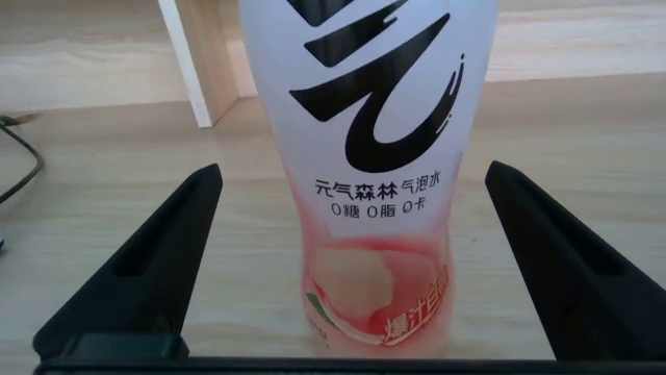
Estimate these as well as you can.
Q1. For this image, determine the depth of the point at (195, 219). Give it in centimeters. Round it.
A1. 9 centimeters.

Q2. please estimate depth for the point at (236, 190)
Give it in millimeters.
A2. I'd say 282 millimeters.

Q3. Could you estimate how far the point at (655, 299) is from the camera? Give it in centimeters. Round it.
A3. Close to 7 centimeters.

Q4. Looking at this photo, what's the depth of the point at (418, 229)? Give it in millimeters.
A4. It's 101 millimeters away.

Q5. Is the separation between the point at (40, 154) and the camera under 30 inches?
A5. Yes

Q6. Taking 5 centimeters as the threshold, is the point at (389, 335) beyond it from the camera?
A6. Yes

